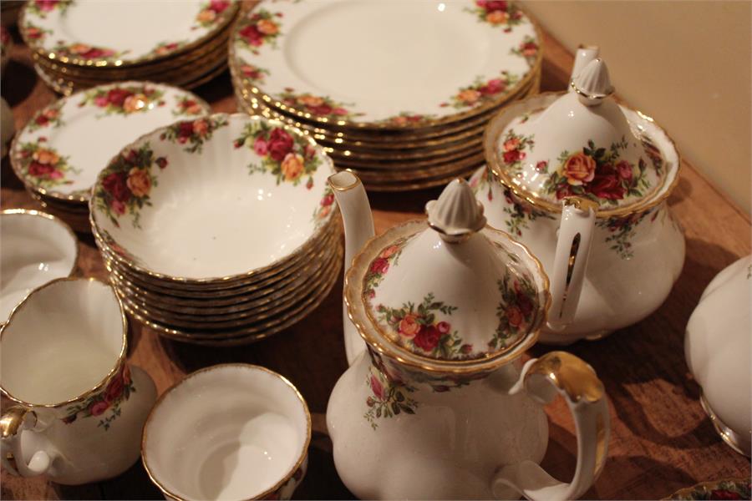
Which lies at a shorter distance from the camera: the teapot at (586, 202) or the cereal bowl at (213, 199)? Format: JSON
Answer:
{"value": "teapot"}
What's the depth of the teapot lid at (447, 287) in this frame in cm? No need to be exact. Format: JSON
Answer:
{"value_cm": 58}
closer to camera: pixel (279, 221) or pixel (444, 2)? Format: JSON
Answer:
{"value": "pixel (279, 221)"}
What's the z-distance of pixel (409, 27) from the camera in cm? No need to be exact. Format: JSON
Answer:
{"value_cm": 93}
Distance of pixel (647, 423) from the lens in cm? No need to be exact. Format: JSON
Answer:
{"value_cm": 70}
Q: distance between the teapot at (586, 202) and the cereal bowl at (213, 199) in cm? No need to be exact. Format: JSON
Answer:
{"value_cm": 30}
